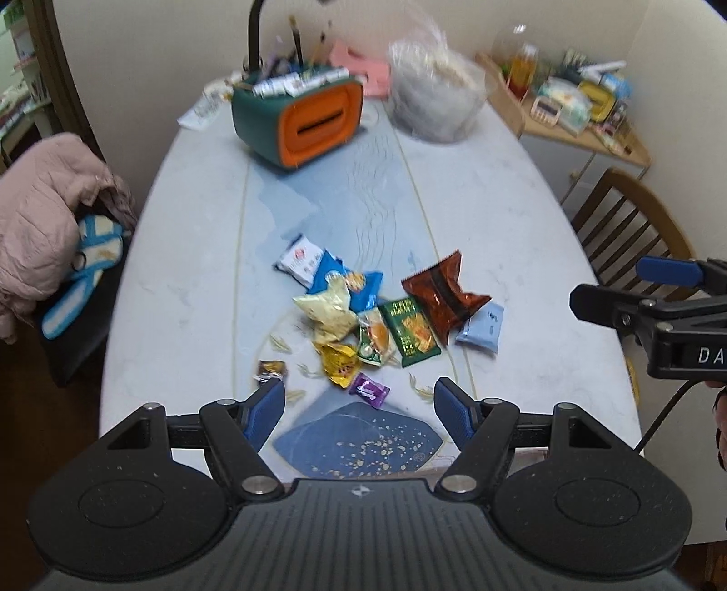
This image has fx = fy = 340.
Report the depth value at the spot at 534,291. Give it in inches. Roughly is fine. 19 in
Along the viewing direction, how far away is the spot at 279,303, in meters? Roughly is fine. 0.43 m
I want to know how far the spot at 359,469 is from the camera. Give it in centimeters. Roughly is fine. 35 cm
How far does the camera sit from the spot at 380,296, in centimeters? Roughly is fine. 45 cm
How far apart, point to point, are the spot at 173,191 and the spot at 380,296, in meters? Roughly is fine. 0.40 m
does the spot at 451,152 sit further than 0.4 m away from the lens yes
